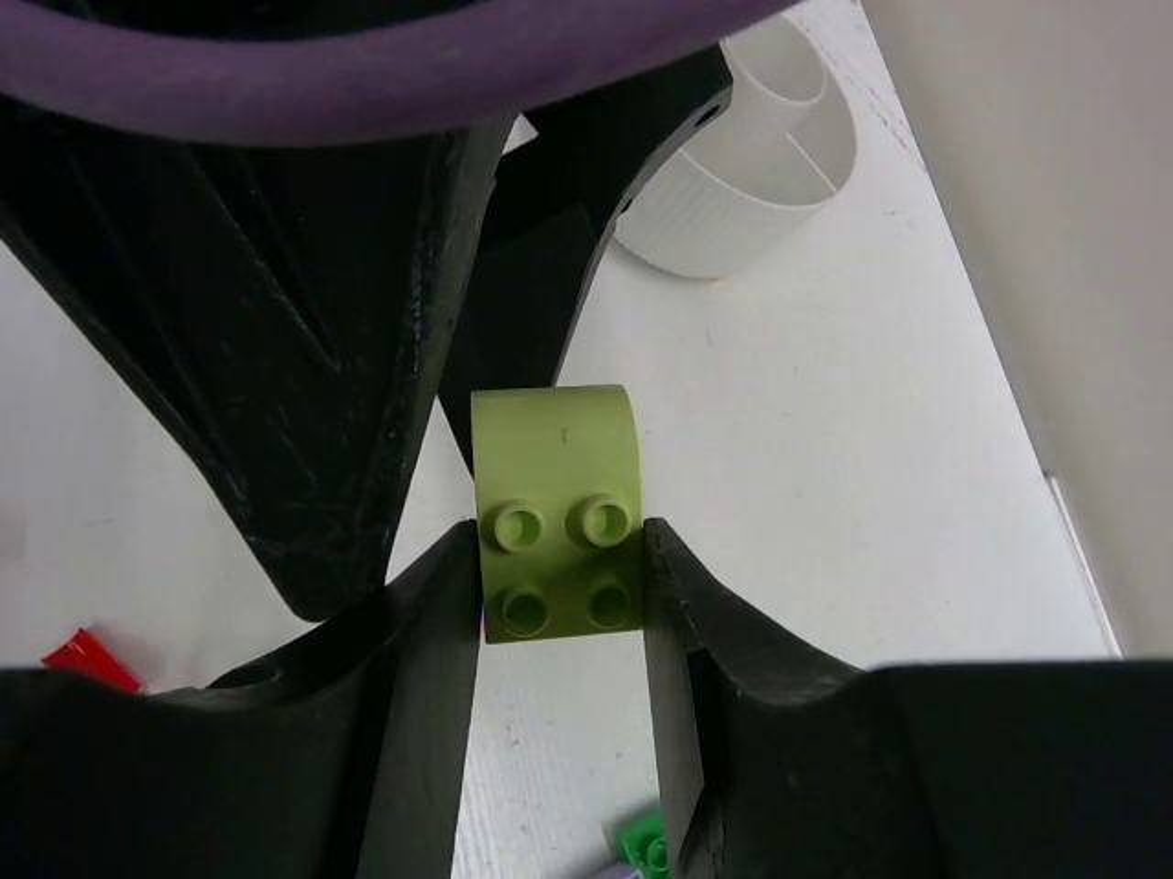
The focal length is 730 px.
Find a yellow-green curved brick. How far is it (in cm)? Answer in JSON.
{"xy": [556, 449], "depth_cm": 13.8}
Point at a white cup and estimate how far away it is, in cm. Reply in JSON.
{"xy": [767, 163], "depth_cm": 38.1}
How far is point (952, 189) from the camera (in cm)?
60.9
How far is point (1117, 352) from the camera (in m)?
0.517
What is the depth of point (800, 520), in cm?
42.4
